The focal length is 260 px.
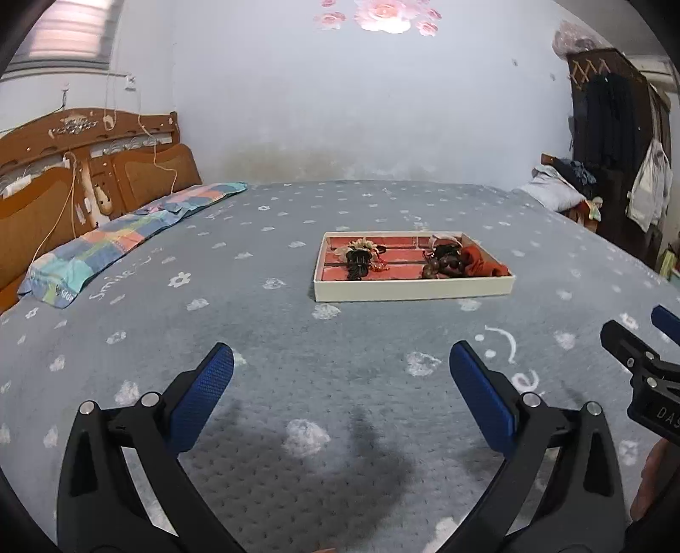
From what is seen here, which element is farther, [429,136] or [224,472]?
[429,136]

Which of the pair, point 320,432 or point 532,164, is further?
point 532,164

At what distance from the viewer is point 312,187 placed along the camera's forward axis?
1.372m

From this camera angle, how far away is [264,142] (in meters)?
1.506

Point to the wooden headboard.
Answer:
[63,169]

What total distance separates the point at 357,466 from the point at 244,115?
5.981ft

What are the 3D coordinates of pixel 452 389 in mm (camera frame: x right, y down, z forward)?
(110, 115, 220)

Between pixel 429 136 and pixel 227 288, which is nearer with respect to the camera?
pixel 227 288

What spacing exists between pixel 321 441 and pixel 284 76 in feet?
5.906

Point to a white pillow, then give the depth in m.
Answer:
(552, 194), 1.238 m

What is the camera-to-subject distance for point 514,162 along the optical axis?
1485mm

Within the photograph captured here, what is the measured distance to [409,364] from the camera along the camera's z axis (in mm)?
260

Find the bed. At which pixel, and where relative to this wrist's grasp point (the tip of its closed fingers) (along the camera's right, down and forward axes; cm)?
(297, 468), offset (-3.2, 11.6, 2.8)

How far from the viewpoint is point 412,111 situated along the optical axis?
4.584ft

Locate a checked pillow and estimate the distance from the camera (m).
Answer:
(123,242), 0.598 m

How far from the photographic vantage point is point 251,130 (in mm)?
1465

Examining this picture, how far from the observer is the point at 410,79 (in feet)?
4.254

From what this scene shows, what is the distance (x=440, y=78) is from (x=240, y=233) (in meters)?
1.581

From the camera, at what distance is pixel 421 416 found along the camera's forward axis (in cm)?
19.8

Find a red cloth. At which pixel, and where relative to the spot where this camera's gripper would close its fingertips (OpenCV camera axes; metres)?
(482, 262), offset (0.240, -0.051, 0.265)

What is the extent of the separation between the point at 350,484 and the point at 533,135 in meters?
2.226

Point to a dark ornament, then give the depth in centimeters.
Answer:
[359,259], 45.9 centimeters

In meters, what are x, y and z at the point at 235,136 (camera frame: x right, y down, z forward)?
(-0.688, -0.890, 1.479)
